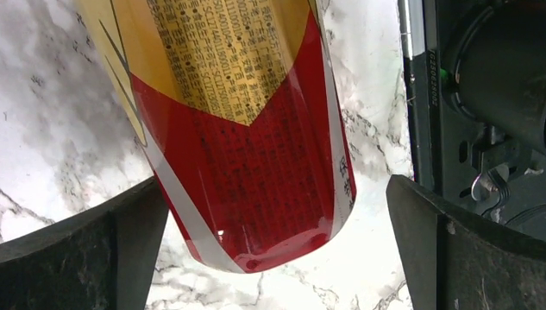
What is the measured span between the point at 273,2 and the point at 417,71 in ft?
0.411

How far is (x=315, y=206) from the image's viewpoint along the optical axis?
0.124 m

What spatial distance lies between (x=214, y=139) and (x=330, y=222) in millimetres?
52

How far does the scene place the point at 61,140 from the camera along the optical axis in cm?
15.8

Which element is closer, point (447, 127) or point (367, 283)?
point (447, 127)

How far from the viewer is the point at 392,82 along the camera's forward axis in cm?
19.0

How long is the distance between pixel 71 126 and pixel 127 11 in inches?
3.34

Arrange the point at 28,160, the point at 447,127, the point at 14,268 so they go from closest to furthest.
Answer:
the point at 14,268
the point at 28,160
the point at 447,127

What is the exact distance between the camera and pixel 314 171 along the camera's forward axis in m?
0.119

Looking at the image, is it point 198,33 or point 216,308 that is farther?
point 216,308

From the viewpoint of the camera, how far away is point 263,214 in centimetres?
11.9

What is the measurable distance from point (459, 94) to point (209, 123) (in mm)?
140

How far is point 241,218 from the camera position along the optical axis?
0.117 metres

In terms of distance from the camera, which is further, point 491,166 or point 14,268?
point 491,166

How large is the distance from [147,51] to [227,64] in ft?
0.065

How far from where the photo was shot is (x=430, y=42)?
182mm

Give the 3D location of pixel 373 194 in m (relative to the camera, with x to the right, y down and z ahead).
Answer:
(0.062, 0.024, 0.227)

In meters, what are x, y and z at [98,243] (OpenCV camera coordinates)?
(-0.043, 0.022, 0.096)

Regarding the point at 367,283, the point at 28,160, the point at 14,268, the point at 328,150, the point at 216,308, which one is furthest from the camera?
the point at 367,283

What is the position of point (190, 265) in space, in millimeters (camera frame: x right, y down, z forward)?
(-45, 61, 213)

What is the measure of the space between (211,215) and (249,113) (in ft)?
0.113

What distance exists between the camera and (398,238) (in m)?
0.137

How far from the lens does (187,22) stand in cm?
9.0
